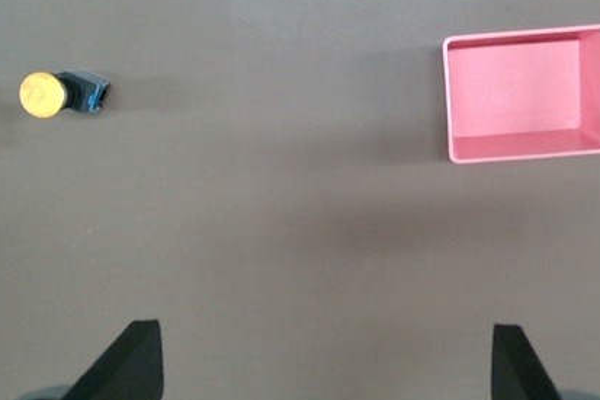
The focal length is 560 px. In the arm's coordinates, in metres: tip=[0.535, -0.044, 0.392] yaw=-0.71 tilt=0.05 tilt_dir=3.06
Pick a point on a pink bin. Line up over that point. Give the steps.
Pink bin: at (529, 93)
Spot straight below the gripper: (372, 134)
Gap right in the picture ≈ 0.152 m
Gap up in the picture ≈ 0.038 m
Picture right, in the arm's axes = (cos(yaw), sin(yaw)) = (cos(-0.71), sin(-0.71)) = (0.758, -0.652)
Picture up, in the arm's axes = (-sin(yaw), cos(yaw)) = (0.652, 0.758)
Move = gap right · picture right + gap up · picture up = 0.152 · (0.758, -0.652) + 0.038 · (0.652, 0.758) = (0.140, -0.070) m
Target = tip + move = (0.535, -0.044) + (0.140, -0.070) = (0.675, -0.114) m
Distance to move = √(0.140² + (-0.070)²) = 0.157 m
Already lined up (within 0.02 m)? 0.157 ≥ 0.02, so no
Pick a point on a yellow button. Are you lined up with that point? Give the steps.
Yellow button: at (41, 90)
Spot straight below the gripper: (372, 134)
Gap right in the picture ≈ -0.281 m
Gap up in the picture ≈ 0.052 m
Picture right, in the arm's axes = (cos(yaw), sin(yaw)) = (cos(-0.71), sin(-0.71)) = (0.758, -0.652)
Picture up, in the arm's axes = (-sin(yaw), cos(yaw)) = (0.652, 0.758)
Move = gap right · picture right + gap up · picture up = -0.281 · (0.758, -0.652) + 0.052 · (0.652, 0.758) = (-0.179, 0.223) m
Target = tip + move = (0.535, -0.044) + (-0.179, 0.223) = (0.356, 0.179) m
Distance to move = √((-0.179)² + 0.223²) = 0.286 m
Lined up (within 0.02 m)? 0.286 ≥ 0.02, so no
